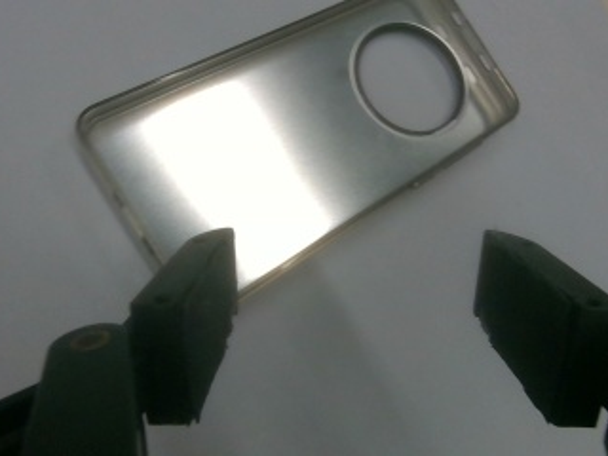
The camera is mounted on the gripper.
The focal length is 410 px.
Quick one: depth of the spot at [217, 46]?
Estimated at 15.8 centimeters.
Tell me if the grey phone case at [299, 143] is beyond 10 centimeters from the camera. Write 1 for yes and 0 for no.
1
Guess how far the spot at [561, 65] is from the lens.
The depth is 21.1 centimeters.
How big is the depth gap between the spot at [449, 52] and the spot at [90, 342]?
The spot at [449, 52] sits 12.6 centimeters further back.
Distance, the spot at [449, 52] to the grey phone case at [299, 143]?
Around 9.0 centimeters.
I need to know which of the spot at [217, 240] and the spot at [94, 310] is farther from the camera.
Probably the spot at [94, 310].
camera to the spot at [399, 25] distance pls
18.3 centimeters.
